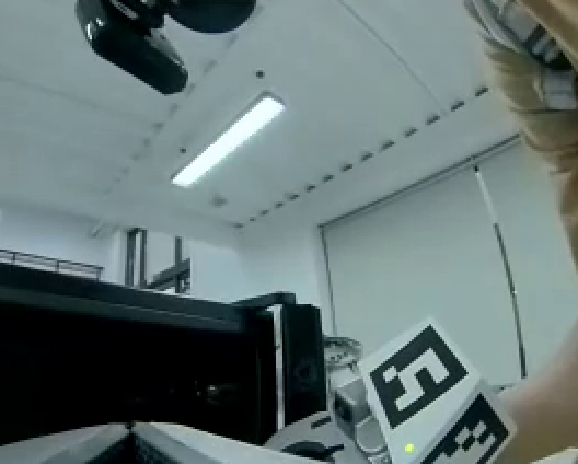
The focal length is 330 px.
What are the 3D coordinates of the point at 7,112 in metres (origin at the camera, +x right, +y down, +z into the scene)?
(-2.050, -1.021, 1.854)

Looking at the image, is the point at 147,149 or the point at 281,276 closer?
the point at 147,149

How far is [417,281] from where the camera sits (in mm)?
3396

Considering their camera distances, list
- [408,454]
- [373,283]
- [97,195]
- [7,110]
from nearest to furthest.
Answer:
[408,454] < [7,110] < [97,195] < [373,283]

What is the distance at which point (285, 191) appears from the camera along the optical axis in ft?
12.898

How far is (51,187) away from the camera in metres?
2.813

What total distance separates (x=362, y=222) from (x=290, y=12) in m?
2.399

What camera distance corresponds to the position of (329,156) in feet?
11.251

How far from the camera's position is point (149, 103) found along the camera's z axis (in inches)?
89.76

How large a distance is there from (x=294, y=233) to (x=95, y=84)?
271.9cm

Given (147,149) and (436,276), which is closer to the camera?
(147,149)

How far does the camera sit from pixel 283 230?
4147mm

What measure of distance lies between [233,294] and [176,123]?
8.575 feet

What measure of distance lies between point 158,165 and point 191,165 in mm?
631

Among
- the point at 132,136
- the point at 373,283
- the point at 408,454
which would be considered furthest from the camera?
the point at 373,283

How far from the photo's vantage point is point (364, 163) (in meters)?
3.622

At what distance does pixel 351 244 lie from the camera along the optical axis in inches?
151.85

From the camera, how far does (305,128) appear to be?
2.966 metres

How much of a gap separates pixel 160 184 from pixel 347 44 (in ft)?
6.994

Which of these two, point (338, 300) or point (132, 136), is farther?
point (338, 300)

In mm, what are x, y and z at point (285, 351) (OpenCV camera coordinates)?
(2, 138, 390)

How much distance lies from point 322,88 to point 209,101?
862 mm

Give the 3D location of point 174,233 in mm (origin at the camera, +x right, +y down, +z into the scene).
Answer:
(-1340, 4, 3826)
